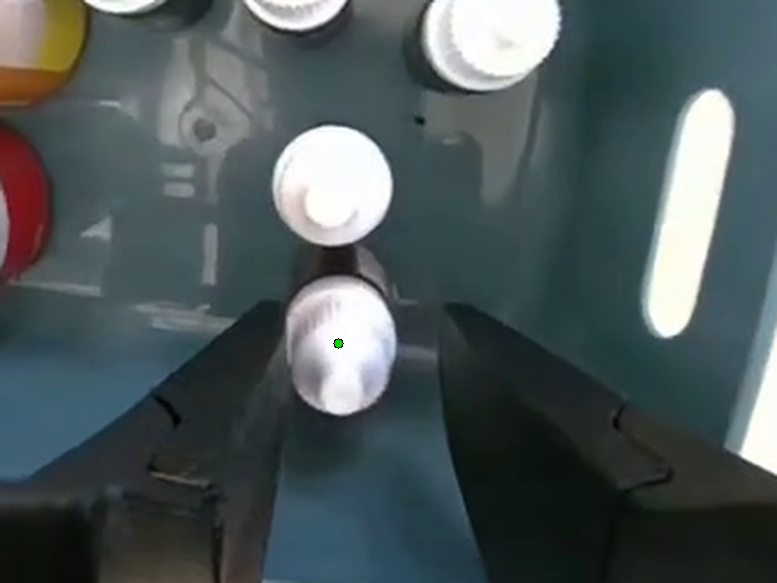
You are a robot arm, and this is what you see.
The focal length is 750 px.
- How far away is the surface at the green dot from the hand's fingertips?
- 0.4cm
